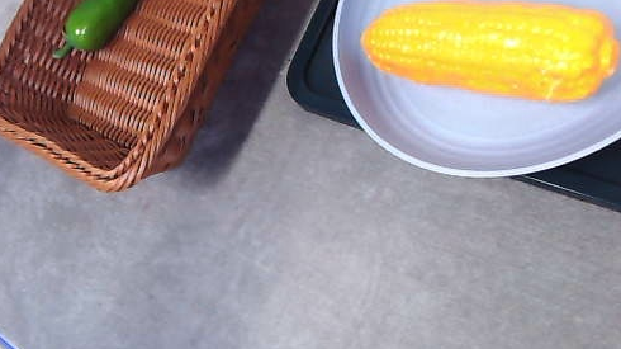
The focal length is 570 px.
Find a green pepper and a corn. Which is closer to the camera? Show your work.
Green pepper: pixel (108, 1), depth ≈ 44.3 cm
Corn: pixel (489, 50), depth ≈ 28.4 cm
Compare the depths: 28.4 < 44.3
Answer: corn
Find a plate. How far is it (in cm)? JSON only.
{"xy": [453, 135], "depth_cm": 32.7}
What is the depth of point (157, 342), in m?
0.397
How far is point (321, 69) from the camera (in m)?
0.381
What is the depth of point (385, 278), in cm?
33.3
